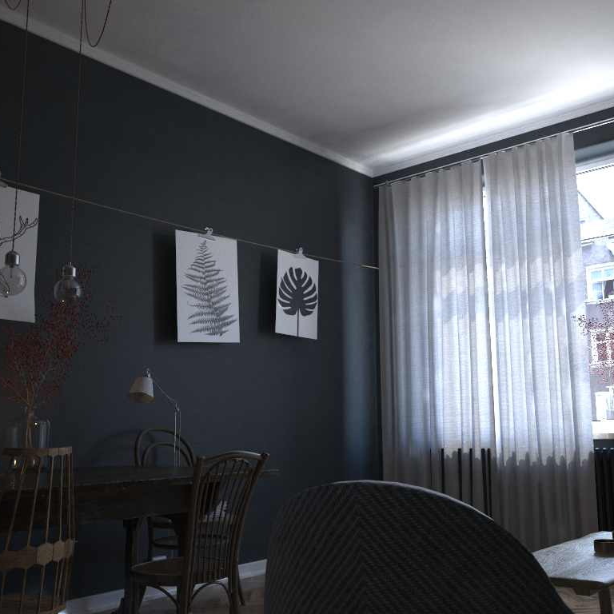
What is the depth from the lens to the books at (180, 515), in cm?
365.3
